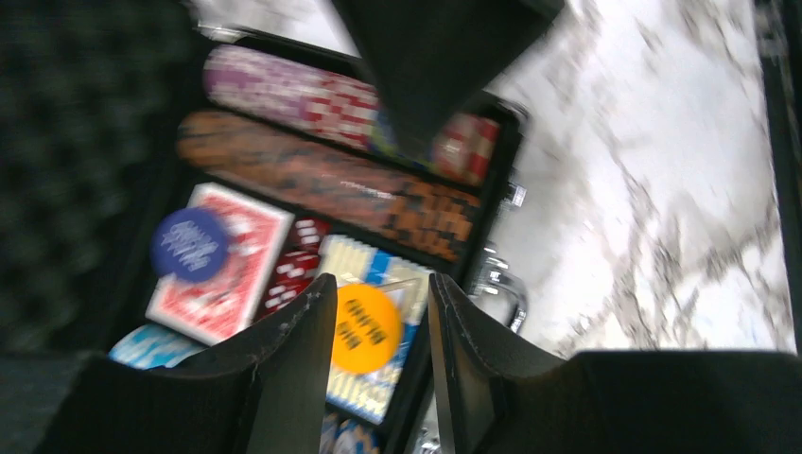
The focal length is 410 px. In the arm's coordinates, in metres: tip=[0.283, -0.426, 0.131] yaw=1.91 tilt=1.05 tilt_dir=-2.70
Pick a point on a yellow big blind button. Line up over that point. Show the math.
Yellow big blind button: pixel (369, 330)
Spot straight below the gripper: (416, 289)
Error right in the image ≈ -0.025 m
Error up in the image ≈ -0.022 m
Image right, in the arm's axes = (cos(yaw), sin(yaw)) = (cos(1.91), sin(1.91)) = (-0.333, 0.943)
Image up, in the arm's axes = (-sin(yaw), cos(yaw)) = (-0.943, -0.333)
Move = error right · image right + error up · image up = -0.025 · (-0.333, 0.943) + (-0.022) · (-0.943, -0.333) = (0.029, -0.016) m
Goal = tip + move = (0.283, -0.426) + (0.029, -0.016) = (0.312, -0.442) m
Distance to move = √(0.029² + (-0.016)²) = 0.033 m
Lined up to begin with (within 0.02 m)? 0.033 ≥ 0.02, so no
